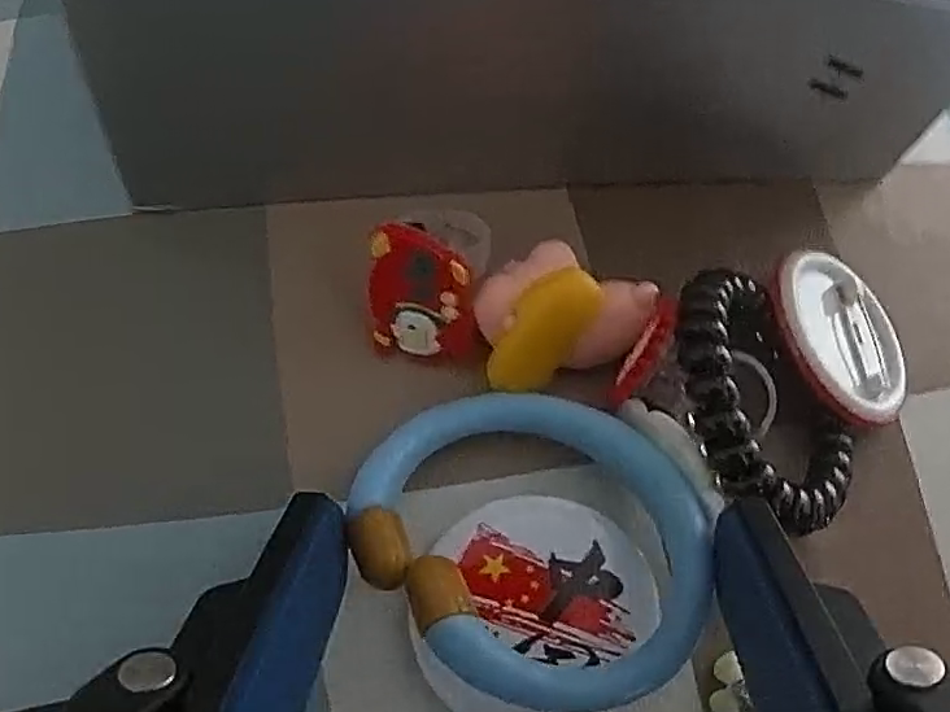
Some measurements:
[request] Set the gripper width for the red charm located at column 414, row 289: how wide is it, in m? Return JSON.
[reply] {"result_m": 0.019}
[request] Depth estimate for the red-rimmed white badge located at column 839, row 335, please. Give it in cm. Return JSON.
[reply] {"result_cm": 15.9}
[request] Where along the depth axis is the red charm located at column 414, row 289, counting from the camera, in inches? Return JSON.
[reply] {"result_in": 5.4}
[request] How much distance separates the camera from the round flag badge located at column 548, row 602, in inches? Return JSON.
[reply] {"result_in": 5.0}
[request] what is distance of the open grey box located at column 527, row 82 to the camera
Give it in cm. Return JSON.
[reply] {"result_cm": 13.5}
